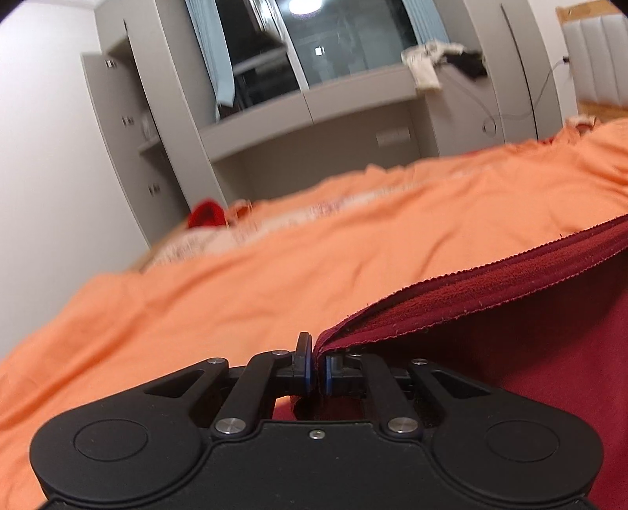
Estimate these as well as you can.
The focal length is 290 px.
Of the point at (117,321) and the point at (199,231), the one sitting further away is the point at (199,231).
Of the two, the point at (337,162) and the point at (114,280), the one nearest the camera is the point at (114,280).
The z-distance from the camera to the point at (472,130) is 143 cm.
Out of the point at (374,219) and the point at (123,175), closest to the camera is the point at (374,219).
